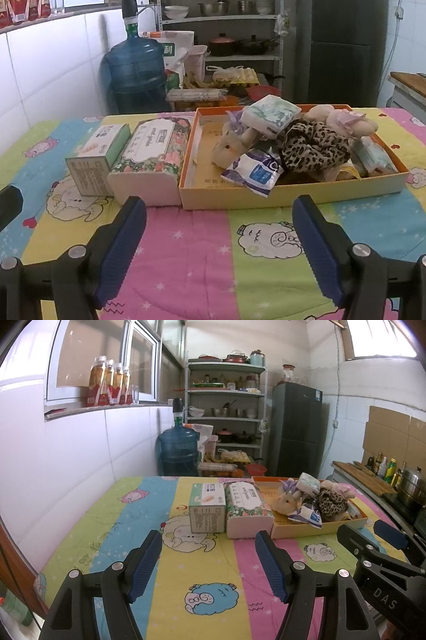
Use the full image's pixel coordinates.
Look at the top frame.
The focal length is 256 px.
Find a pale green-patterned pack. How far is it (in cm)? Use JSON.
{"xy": [272, 111], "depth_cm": 32.6}
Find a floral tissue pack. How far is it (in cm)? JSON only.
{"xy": [151, 161], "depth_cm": 28.5}
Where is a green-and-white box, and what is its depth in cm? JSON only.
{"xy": [97, 156], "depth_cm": 28.4}
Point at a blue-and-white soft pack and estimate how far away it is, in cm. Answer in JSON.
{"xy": [255, 171], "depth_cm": 27.6}
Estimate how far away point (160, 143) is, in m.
0.318
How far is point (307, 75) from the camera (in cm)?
192.7
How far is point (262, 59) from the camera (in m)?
2.085
